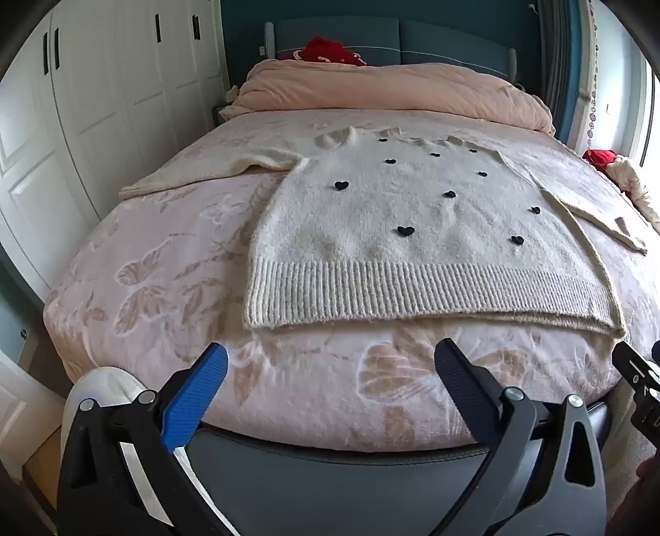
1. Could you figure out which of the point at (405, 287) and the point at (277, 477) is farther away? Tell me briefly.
The point at (405, 287), by depth.
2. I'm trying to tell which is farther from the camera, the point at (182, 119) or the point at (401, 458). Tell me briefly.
I'd go with the point at (182, 119).
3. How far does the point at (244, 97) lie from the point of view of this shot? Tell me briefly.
Estimated at 86.6 cm.
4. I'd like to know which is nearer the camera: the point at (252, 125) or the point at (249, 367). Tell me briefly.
It's the point at (249, 367).
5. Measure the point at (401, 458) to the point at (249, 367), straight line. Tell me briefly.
My estimate is 13.2 cm.
